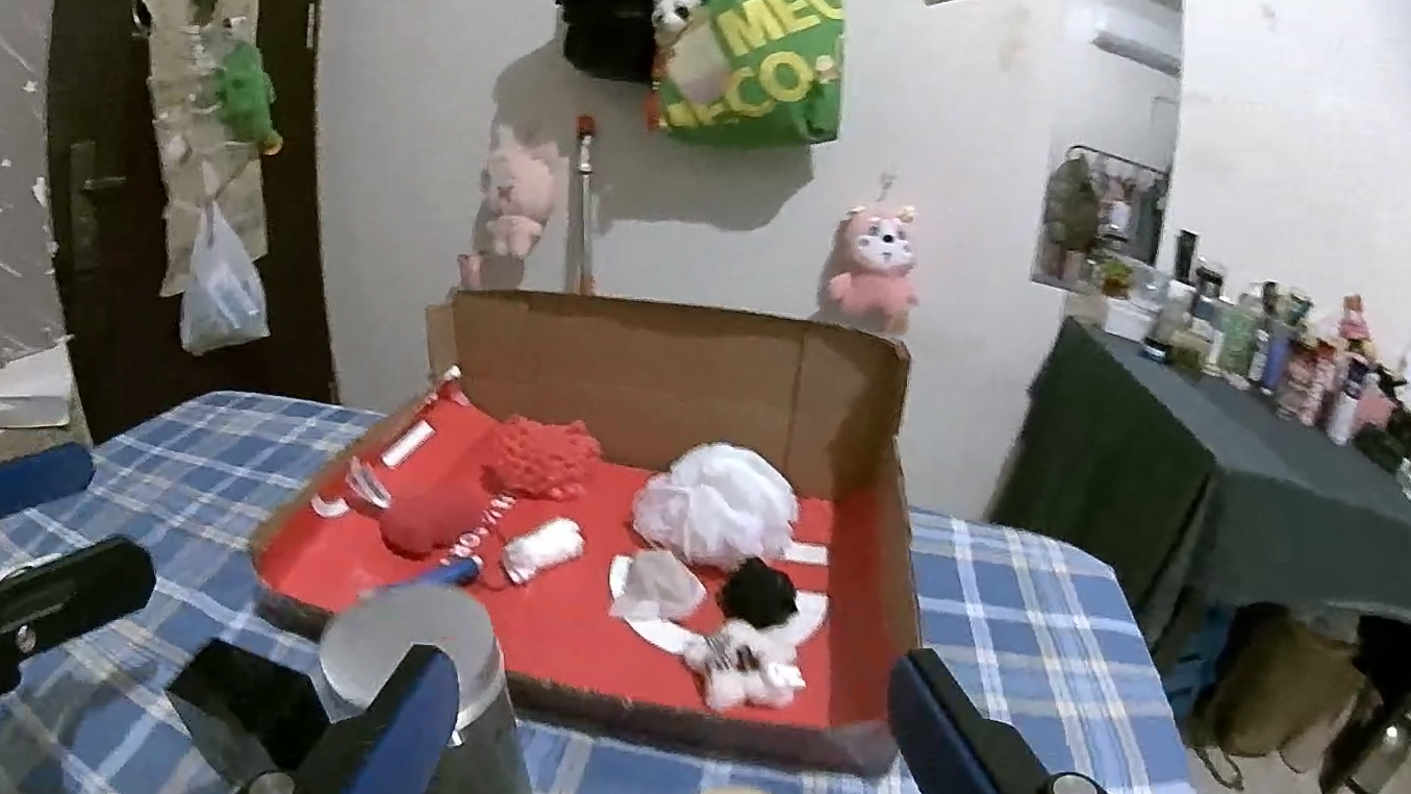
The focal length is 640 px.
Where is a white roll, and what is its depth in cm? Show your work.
Position in the image: (543, 546)
Edges: (503, 568), (581, 531)
Apparent span = sqrt((581 - 503)^2 + (568 - 531)^2) = 86 px
Physical span ≈ 5.5 cm
Distance = focal length * physical span / apparent span = 640 * 5.5 / 86 = 40.9 cm
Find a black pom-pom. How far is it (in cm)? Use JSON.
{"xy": [757, 591], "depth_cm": 36.1}
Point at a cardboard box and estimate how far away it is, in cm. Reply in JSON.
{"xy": [675, 363], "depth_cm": 47.6}
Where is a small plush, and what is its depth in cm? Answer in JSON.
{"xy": [742, 659], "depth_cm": 32.9}
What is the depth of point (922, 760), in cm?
9.4
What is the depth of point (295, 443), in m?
0.540
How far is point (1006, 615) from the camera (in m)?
0.383
